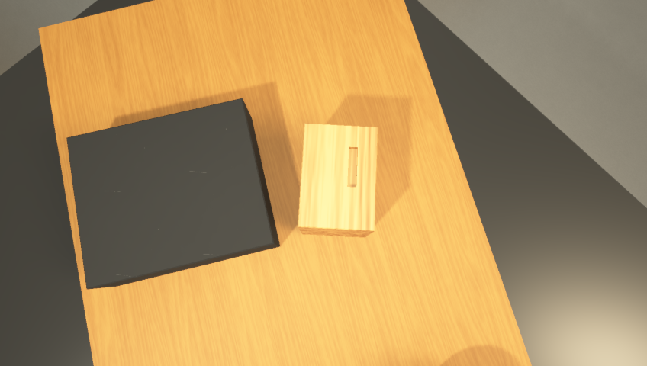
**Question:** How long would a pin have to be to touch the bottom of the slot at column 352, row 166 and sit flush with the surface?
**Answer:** 4 millimetres

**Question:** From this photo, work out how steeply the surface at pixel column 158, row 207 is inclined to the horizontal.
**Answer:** 0 deg

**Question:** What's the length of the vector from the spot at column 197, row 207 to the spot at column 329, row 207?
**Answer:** 96 millimetres

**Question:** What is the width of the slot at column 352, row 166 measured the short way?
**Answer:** 6 millimetres

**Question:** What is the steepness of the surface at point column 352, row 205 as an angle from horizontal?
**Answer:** 0 deg

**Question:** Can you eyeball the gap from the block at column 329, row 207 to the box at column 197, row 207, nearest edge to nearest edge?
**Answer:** 20 millimetres

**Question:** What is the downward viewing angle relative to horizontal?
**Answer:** 79 deg

